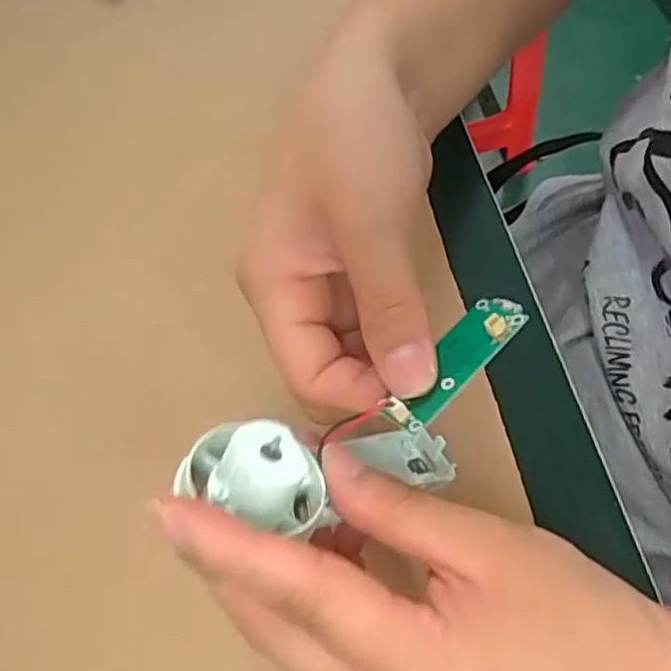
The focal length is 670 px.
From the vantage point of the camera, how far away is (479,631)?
0.540 feet

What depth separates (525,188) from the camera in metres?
1.119

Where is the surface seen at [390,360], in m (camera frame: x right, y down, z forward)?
(0.017, 0.007, 0.190)

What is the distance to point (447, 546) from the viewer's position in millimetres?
182

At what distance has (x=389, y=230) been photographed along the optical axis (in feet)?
0.619

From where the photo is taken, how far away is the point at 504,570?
6.97 inches

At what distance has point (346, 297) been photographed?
0.750ft

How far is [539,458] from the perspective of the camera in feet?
0.982

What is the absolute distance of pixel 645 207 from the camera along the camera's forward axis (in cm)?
26.7

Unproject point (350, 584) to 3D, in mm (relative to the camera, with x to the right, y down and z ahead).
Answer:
(4, 59, 163)

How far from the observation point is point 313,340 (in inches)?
8.11

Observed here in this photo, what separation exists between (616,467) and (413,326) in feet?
0.674

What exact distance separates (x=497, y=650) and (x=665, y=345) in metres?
0.190

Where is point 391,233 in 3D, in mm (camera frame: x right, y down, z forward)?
(17, -29, 189)
